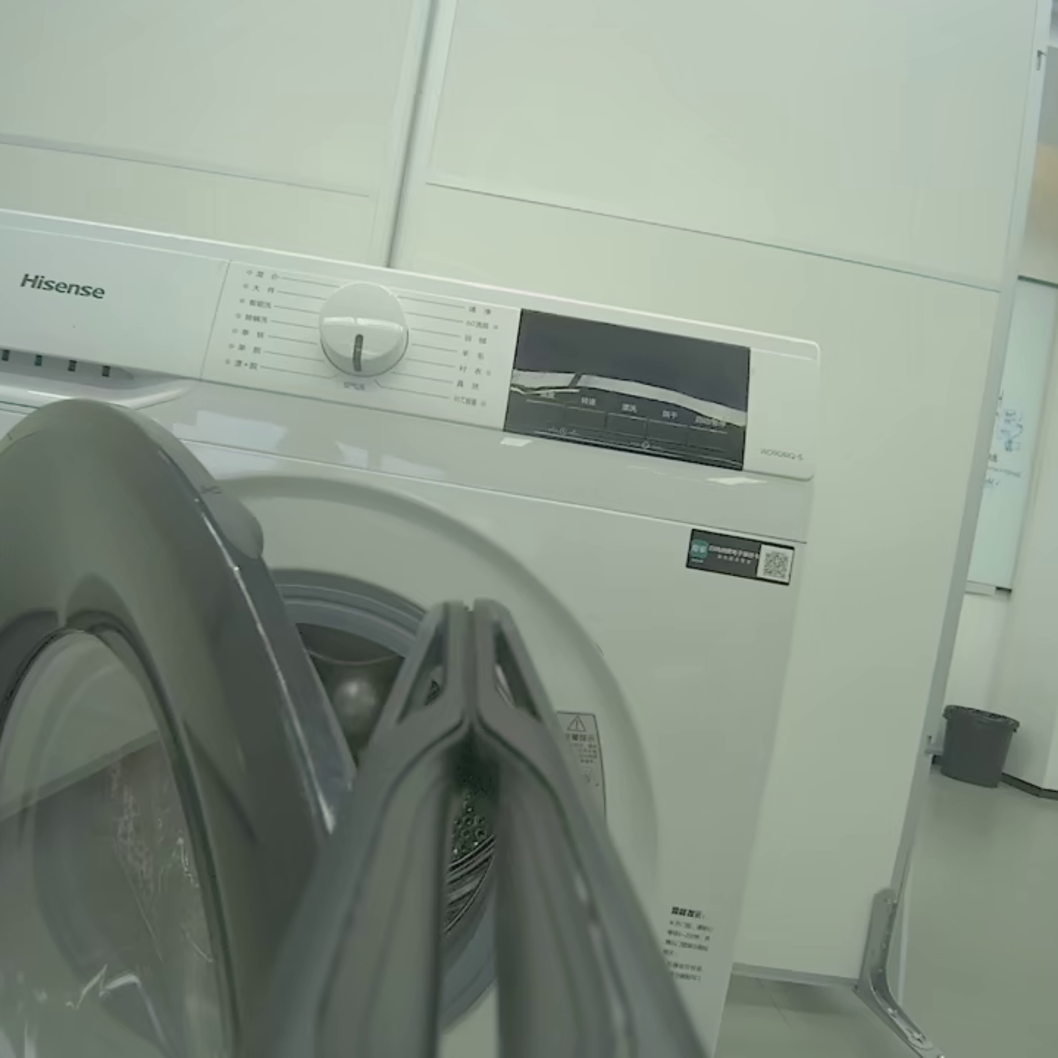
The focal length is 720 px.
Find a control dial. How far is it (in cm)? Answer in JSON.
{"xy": [362, 318], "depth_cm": 44.9}
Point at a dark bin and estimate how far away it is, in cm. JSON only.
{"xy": [974, 751], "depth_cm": 300.2}
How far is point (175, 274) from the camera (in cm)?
46.0
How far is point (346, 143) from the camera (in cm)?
106.0
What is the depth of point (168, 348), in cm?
45.2
